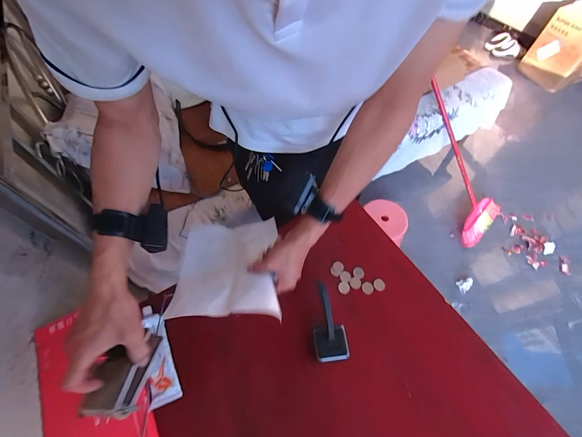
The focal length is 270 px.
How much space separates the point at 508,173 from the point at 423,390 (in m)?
1.66

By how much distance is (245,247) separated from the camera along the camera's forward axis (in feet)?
1.90

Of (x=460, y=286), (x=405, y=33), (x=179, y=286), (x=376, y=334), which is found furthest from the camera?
(x=460, y=286)

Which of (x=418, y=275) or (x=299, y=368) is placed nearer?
(x=299, y=368)

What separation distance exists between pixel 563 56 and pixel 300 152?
2.40 meters

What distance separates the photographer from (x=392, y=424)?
48.4cm

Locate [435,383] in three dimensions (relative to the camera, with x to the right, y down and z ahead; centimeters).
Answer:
(27.4, 31.2, 51.1)

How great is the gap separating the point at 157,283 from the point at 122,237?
54.9 cm

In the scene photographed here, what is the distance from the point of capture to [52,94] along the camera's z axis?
1.04 m

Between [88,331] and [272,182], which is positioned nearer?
[88,331]

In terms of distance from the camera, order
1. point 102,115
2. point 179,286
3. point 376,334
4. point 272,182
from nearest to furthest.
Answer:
point 102,115
point 179,286
point 376,334
point 272,182

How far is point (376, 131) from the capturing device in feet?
1.24

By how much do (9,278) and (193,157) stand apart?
0.67m

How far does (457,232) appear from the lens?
4.515 ft

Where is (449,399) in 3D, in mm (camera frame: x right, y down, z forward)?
(291, 332, 497)

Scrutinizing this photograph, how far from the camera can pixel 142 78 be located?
0.32 m

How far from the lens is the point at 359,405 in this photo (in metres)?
0.50

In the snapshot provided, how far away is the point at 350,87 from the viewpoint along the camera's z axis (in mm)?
324

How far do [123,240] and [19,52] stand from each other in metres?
1.12

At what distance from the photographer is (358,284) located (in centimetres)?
59.7

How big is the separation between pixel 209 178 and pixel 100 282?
0.73m

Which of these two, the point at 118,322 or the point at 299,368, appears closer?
the point at 118,322

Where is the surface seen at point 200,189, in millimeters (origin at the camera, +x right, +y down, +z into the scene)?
(-335, -107, 995)
